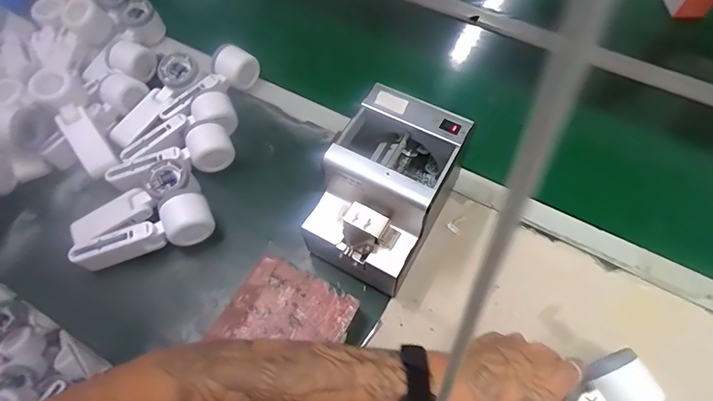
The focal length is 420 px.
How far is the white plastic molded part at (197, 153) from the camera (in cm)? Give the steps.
Edge pixels: (118, 189), (229, 135)
True size: about 17.0 cm
Apparent size = sqrt((229 - 118)^2 + (189 - 135)^2) = 123 px
Distance = focal length * true size / apparent size = 420 * 17.0 / 123 = 58.0 cm
